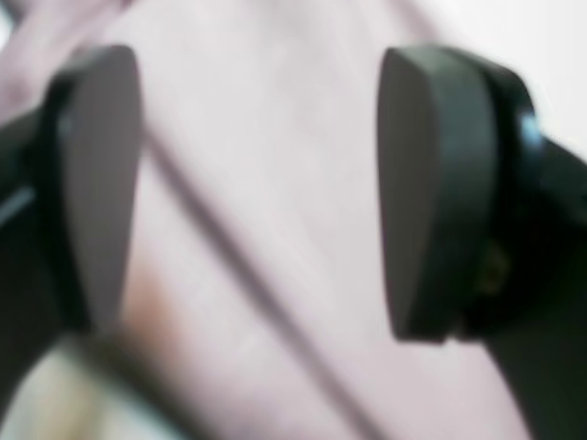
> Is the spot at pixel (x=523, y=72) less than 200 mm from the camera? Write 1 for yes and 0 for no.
0
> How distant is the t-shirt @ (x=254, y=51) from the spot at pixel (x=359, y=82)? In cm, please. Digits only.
5.0
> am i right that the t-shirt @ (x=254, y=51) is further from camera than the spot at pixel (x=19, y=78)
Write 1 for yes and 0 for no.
1
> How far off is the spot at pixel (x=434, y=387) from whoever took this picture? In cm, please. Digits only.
29.4
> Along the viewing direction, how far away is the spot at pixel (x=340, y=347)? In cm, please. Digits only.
26.8
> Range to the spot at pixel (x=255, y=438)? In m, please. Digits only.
0.245
